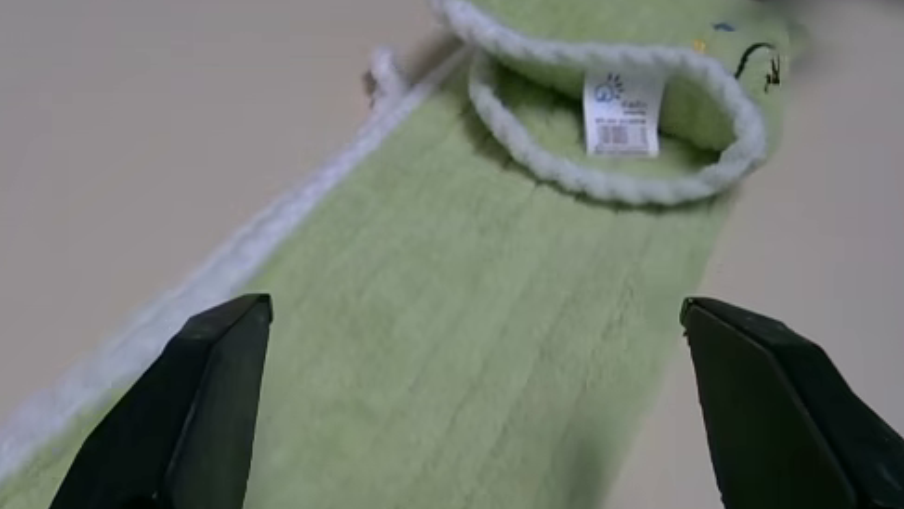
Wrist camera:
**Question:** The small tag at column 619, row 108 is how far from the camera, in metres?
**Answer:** The camera is 0.237 m from the small tag at column 619, row 108.

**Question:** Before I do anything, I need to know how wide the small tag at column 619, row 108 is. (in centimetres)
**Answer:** Something like 2.5 cm.

